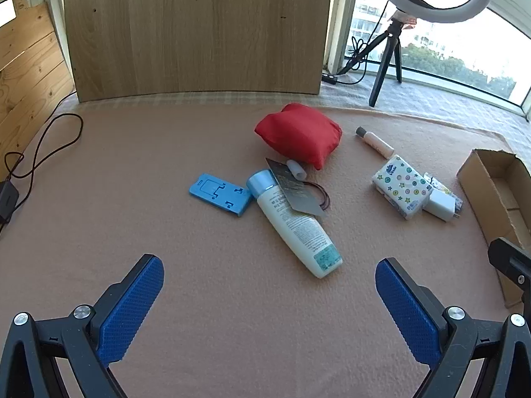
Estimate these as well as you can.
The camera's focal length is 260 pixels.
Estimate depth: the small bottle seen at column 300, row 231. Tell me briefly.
About 0.262m.
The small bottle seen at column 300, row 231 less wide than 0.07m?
yes
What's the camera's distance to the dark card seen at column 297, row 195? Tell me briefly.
0.297m from the camera.
